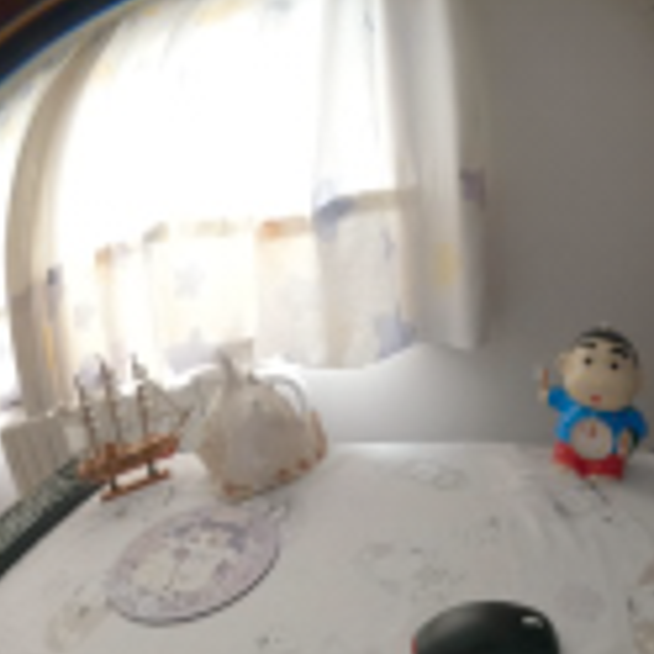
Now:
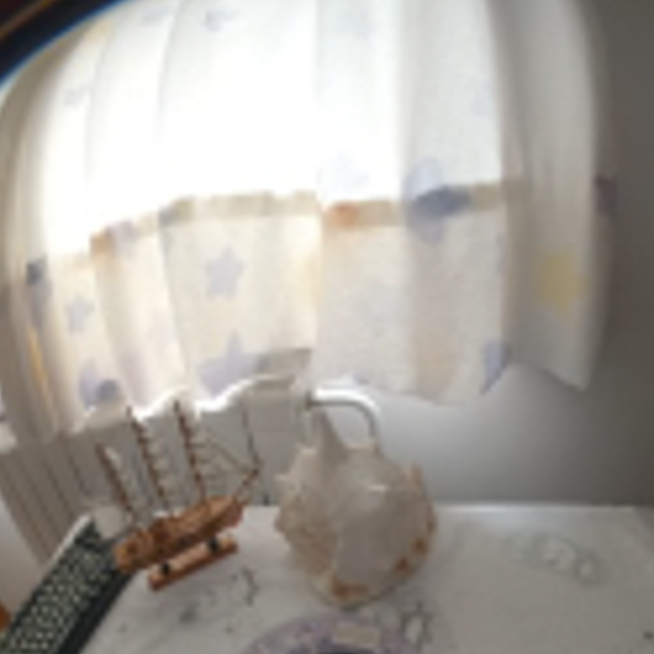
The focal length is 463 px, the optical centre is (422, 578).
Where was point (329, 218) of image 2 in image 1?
[259, 232]
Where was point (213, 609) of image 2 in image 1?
[139, 508]
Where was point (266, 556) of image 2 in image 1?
[189, 478]
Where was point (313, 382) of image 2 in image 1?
[254, 364]
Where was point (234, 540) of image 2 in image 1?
[169, 469]
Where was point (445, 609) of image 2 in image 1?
[308, 502]
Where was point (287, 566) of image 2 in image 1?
[201, 483]
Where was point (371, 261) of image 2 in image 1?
[290, 261]
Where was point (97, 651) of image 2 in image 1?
[50, 538]
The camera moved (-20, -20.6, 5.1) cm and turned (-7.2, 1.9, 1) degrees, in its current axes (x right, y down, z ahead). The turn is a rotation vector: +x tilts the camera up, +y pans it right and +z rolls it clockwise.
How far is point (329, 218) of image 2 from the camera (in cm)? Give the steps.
Same point in image 1: (259, 232)
Lens distortion: too large to triangulate
Depth ≈ 46.8 cm
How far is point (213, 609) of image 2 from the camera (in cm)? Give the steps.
Same point in image 1: (139, 508)
Lens distortion: too large to triangulate
Depth ≈ 51.3 cm
